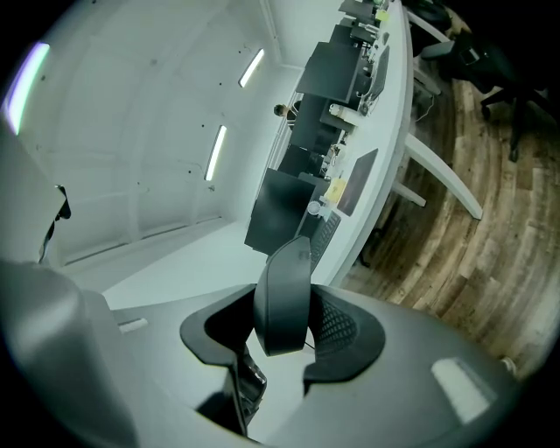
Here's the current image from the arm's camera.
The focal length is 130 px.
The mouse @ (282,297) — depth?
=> The z-distance from the camera to the mouse @ (282,297) is 7.2 cm.
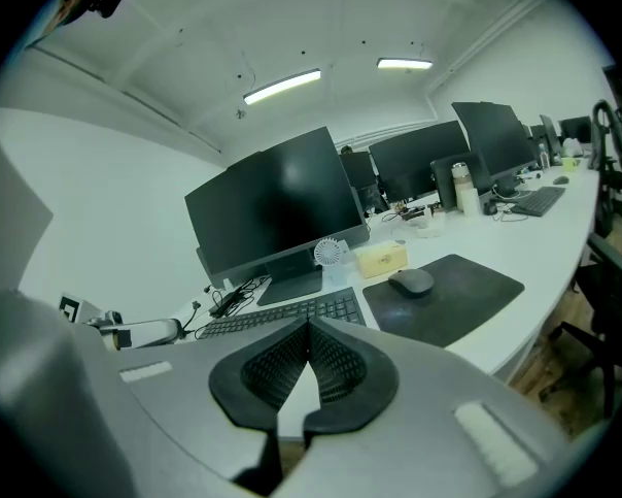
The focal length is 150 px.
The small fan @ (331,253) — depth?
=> The z-distance from the camera to the small fan @ (331,253) is 38.3 cm.
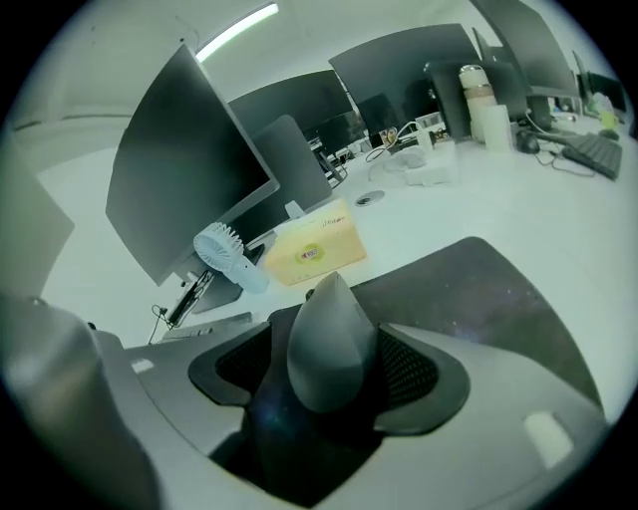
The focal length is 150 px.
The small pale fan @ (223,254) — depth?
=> The z-distance from the camera to the small pale fan @ (223,254) is 18.4 cm.
